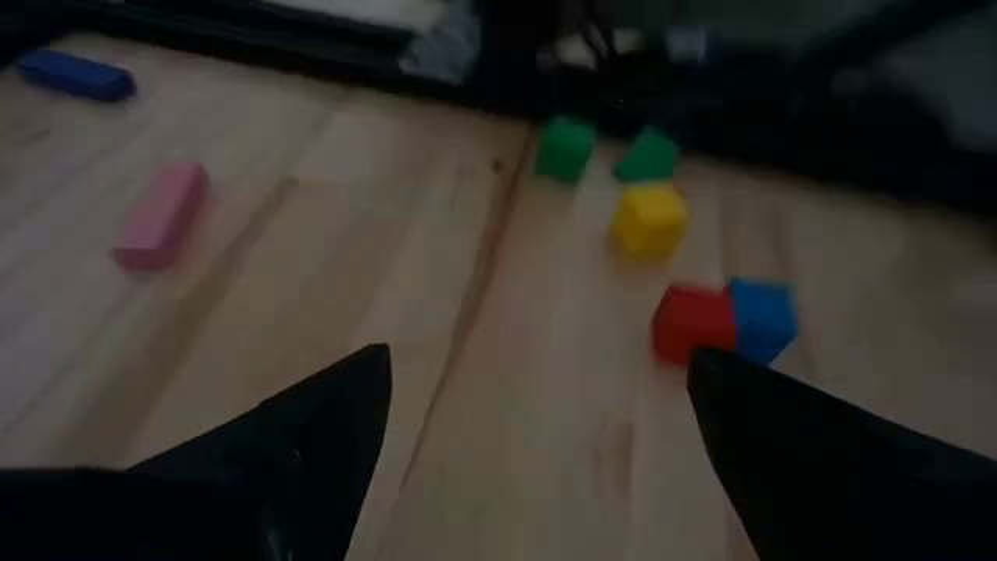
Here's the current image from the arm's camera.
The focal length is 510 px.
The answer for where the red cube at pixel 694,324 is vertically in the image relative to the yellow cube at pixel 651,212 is down.
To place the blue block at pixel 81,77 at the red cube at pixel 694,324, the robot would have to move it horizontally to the right in the image.
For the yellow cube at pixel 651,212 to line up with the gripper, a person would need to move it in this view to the left.
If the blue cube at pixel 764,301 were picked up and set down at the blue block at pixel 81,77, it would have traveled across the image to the left.
